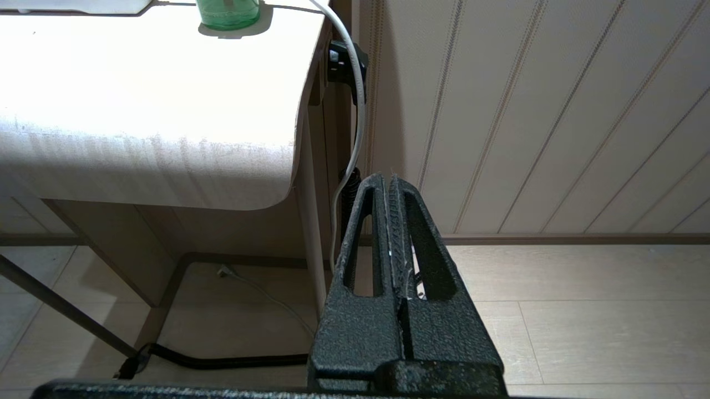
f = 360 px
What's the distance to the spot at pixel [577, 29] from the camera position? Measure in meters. about 0.520 meters
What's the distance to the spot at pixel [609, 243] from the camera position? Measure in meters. about 0.958 meters
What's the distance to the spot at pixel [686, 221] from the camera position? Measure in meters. about 0.862 meters
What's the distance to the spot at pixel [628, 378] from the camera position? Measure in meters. about 0.745 meters
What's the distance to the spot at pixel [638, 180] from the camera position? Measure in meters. about 0.760 meters
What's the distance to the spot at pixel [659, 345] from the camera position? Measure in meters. about 0.787 meters
